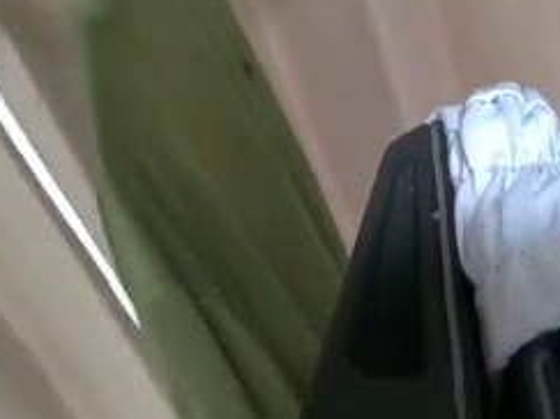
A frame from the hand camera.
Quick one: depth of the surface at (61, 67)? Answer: The surface at (61, 67) lies at roughly 0.666m from the camera.
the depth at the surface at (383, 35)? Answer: Seen from the camera, the surface at (383, 35) lies at a depth of 0.739m.
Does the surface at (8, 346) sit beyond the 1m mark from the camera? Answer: No
